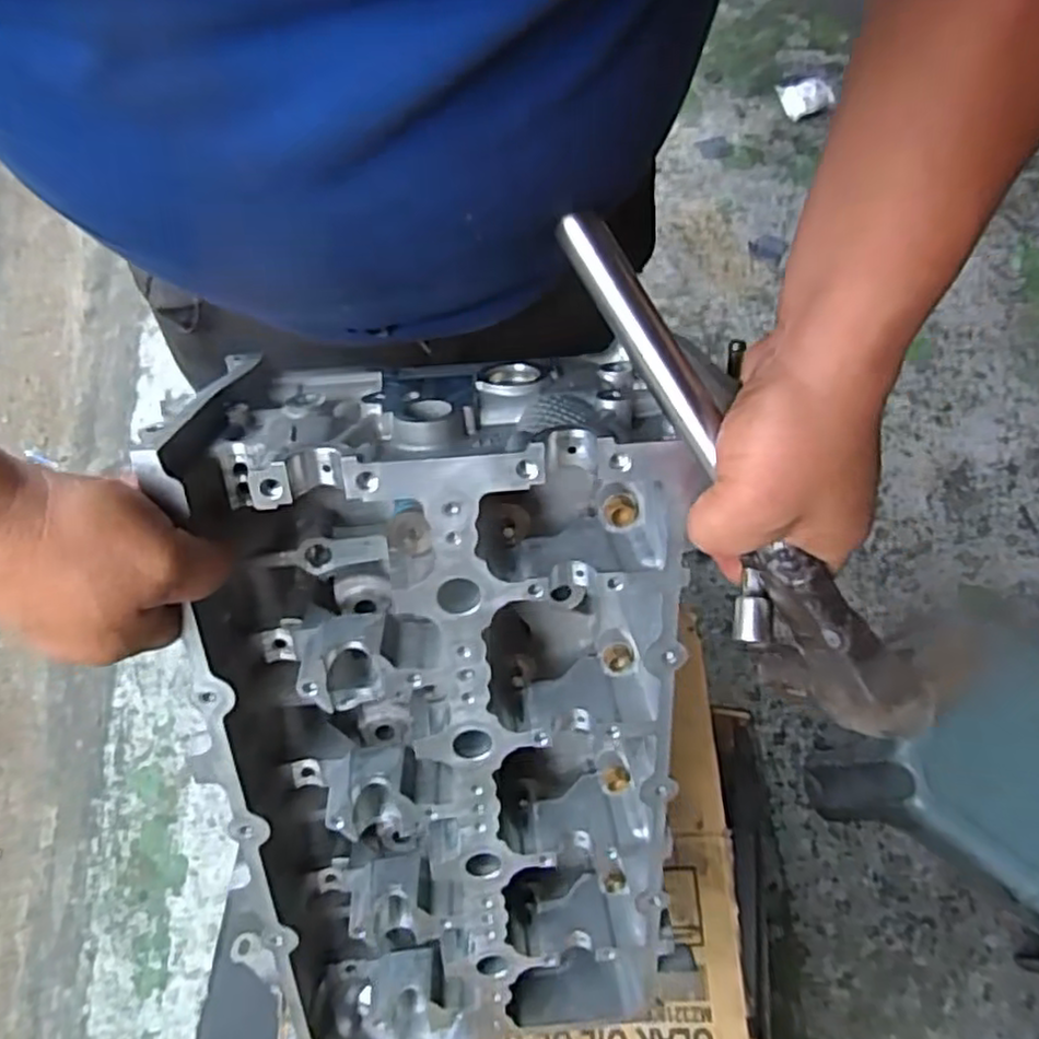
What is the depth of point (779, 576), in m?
0.313
